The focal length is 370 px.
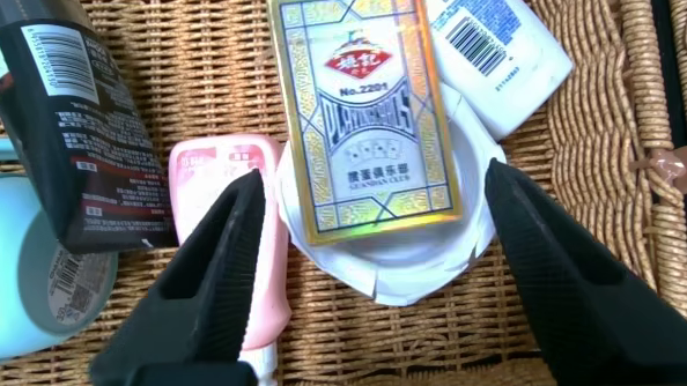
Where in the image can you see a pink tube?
[268,290]

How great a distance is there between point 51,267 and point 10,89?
0.231ft

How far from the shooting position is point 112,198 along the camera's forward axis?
14.9 cm

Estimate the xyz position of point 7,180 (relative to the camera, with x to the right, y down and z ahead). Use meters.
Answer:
(-0.131, -0.005, 0.144)

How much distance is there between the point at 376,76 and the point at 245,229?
0.299 ft

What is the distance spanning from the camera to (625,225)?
15.1 cm

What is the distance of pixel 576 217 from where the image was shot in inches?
7.02

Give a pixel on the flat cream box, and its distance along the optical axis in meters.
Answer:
(363, 111), 0.156 meters

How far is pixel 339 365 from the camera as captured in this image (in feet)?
0.626

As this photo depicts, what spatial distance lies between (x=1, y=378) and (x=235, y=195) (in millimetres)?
190

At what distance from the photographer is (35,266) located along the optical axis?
5.29 inches

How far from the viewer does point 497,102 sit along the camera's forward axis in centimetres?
16.6

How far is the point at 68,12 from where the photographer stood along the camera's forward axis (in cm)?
16.7

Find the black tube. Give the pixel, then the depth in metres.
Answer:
[81,121], 0.145 metres

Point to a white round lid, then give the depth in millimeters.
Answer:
(410, 261), 160 millimeters

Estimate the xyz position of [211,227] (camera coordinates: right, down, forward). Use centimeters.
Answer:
(-3.4, 0.9, 9.5)

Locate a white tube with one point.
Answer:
[497,42]

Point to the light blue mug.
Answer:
[29, 272]

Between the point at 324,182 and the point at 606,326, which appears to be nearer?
the point at 606,326

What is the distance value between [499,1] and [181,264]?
0.568ft

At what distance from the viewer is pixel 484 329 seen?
0.193 metres

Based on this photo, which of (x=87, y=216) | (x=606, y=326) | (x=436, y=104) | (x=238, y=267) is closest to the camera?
(x=606, y=326)

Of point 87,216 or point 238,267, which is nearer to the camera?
point 238,267
